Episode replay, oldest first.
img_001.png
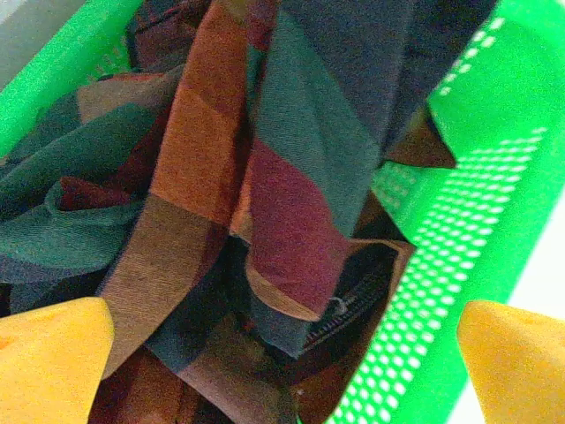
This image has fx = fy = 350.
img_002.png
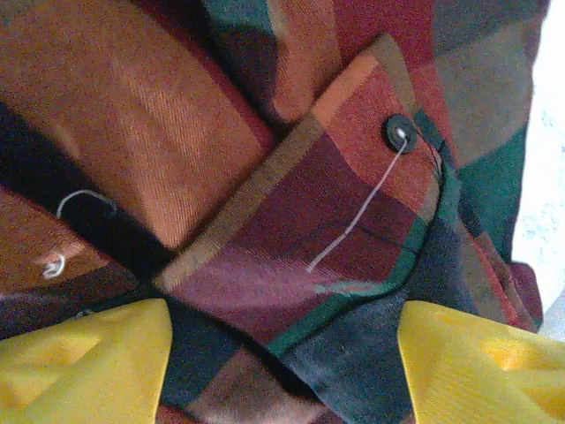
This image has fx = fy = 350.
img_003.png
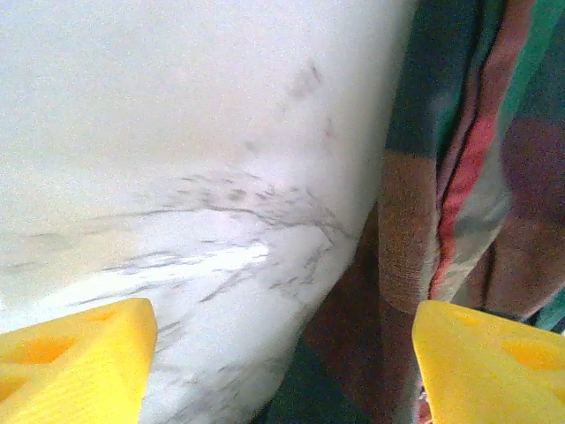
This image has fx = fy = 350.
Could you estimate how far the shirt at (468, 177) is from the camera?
0.128 m from the camera.
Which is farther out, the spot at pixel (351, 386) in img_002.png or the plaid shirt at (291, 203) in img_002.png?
I think the spot at pixel (351, 386) in img_002.png.
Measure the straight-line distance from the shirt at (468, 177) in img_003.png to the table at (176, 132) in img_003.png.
Looks like 0.105 m.
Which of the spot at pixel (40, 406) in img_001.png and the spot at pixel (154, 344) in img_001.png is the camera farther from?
The spot at pixel (154, 344) in img_001.png is the more distant one.
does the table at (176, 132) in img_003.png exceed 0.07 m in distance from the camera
yes
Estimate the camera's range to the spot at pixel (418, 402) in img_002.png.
I'd estimate 0.084 m.
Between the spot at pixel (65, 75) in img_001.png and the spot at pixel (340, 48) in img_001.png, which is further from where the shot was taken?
I think the spot at pixel (65, 75) in img_001.png.
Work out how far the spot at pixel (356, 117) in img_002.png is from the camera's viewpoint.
About 0.098 m.
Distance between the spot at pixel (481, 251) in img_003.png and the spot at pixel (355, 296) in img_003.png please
Estimated: 0.061 m.
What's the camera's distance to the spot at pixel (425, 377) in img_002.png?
It's about 0.079 m away.
